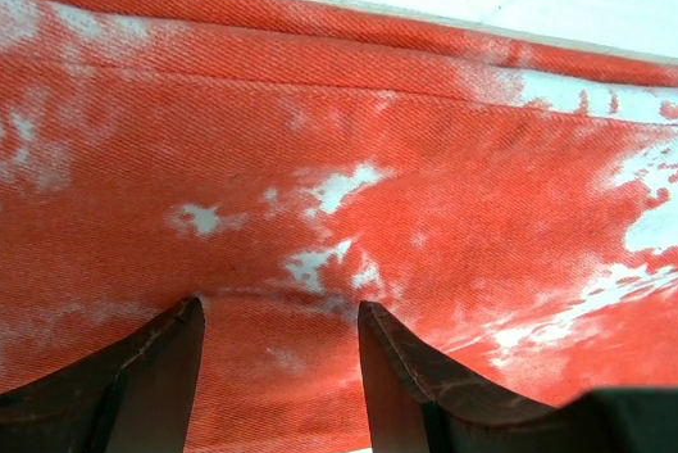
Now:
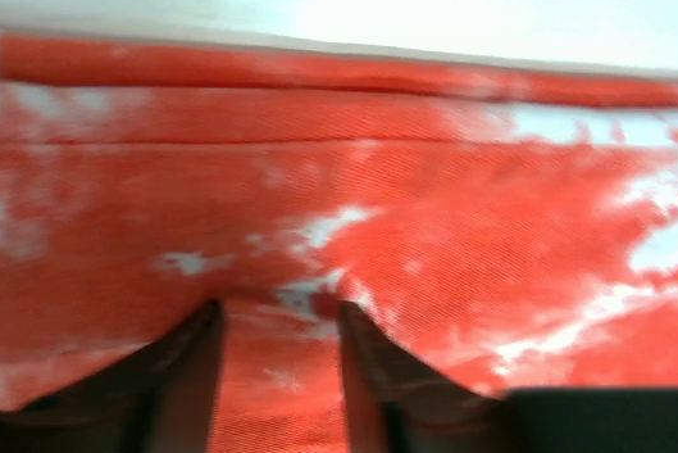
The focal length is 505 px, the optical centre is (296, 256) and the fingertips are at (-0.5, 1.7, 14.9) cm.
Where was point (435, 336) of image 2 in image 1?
[440, 313]
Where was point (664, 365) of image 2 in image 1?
[651, 364]
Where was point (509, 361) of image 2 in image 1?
[506, 351]
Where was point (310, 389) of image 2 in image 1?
[313, 371]
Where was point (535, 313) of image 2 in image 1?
[536, 291]
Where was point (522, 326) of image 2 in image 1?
[523, 306]
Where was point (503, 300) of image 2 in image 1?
[506, 277]
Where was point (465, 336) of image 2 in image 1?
[469, 315]
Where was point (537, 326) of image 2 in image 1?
[538, 307]
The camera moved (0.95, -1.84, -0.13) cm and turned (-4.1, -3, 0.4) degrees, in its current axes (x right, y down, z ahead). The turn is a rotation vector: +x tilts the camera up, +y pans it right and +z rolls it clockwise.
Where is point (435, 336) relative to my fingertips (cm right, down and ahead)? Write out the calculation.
Same point in image 1: (440, 313)
Lens distortion: small
Corrected for the turn = (440, 313) rotated by (4.1, 3, -0.4) degrees = (468, 276)
Parallax in y = 276 - 336 = -60 px
Pixels from centre = 276 - 256 = 20 px
Depth = (focal length * move down - pixels from centre * move ahead) / parallax = (505 * (-1.84) - 20 * (-0.13)) / (-60) = (-929.2 - (-2.6)) / (-60) = -926.6 / (-60) = 15.4 cm
Right of the camera = (x - centre x) * depth / focal length = (435 - 296) * 15.4 / 505 = 4.2 cm
Down from the camera = (y - centre y) * depth / focal length = (336 - 256) * 15.4 / 505 = 2.4 cm
Offset = (right, down, depth) - fingertips = (4.2, 2.4, 15.4) - (-0.5, 1.7, 14.9) = (4.7, 0.7, 0.5) cm
If I closed now, would that point be between the fingertips? maybe
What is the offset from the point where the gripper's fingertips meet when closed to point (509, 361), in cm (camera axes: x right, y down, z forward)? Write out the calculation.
Same point in image 1: (506, 351)
Lens distortion: small
Corrected for the turn = (506, 351) rotated by (4.1, 3, -0.4) degrees = (536, 314)
Parallax in y = 314 - 361 = -47 px
Pixels from centre = 314 - 256 = 58 px
Depth = (focal length * move down - pixels from centre * move ahead) / parallax = (505 * (-1.84) - 58 * (-0.13)) / (-47) = (-929.2 - (-7.54)) / (-47) = -921.66 / (-47) = 19.6 cm
Right of the camera = (x - centre x) * depth / focal length = (509 - 296) * 19.6 / 505 = 8.3 cm
Down from the camera = (y - centre y) * depth / focal length = (361 - 256) * 19.6 / 505 = 4.1 cm
Offset = (right, down, depth) - fingertips = (8.3, 4.1, 19.6) - (-0.5, 1.7, 14.9) = (8.8, 2.4, 4.7) cm
If I closed now, would that point be between the fingertips? no
